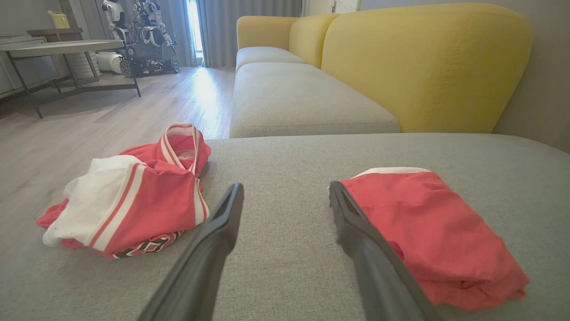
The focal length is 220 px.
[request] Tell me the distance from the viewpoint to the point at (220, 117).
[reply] Approximately 1.63 meters
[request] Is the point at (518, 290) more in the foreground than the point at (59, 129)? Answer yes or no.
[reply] Yes
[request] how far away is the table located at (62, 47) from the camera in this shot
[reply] Approximately 1.41 meters
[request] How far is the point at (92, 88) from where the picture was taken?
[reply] Approximately 1.95 meters
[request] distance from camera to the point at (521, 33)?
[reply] Approximately 0.56 meters
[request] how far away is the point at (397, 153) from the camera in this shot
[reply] Approximately 0.41 meters
